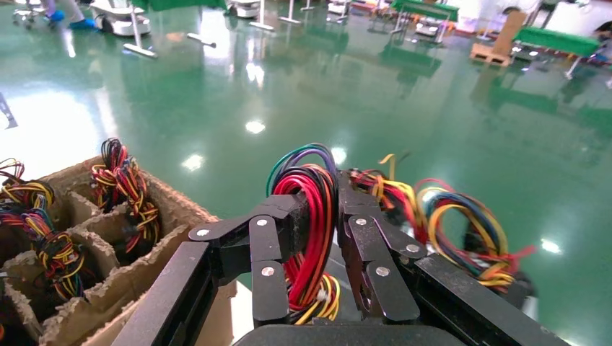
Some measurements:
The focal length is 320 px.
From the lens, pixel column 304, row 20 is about 5.5 m away.
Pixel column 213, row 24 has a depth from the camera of 4.6 m.
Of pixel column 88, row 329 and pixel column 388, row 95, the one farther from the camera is pixel column 388, row 95.
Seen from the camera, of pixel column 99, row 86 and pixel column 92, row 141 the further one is pixel column 99, row 86.
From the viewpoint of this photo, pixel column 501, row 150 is 2.7 m away.
